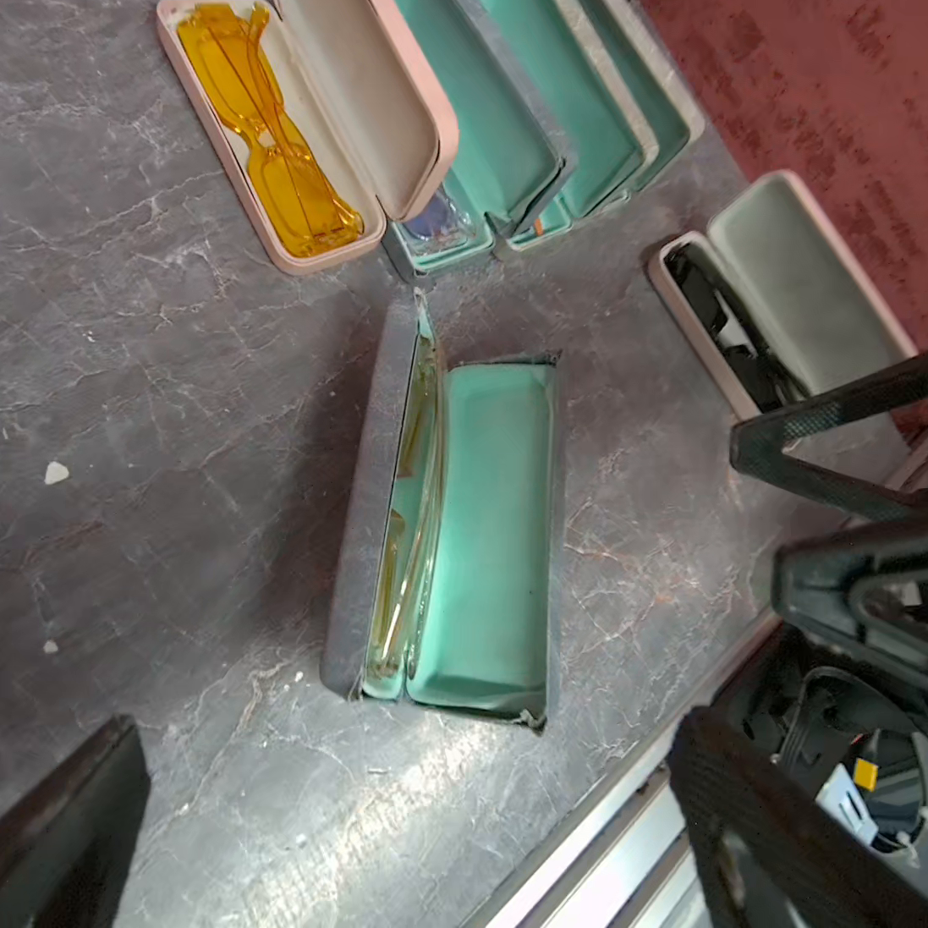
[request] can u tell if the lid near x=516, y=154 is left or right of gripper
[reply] Right
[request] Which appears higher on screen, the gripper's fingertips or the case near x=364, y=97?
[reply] The case near x=364, y=97
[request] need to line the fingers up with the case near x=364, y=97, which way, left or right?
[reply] Left
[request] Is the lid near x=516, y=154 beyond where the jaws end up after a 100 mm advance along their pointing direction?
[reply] Yep
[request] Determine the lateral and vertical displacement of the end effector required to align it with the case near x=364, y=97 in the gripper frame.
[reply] 0.026 m left, 0.093 m up
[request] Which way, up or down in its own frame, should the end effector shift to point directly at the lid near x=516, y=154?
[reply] Up
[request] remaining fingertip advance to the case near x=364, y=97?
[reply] 0.292 m
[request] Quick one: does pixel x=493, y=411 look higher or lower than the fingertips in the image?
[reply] Higher
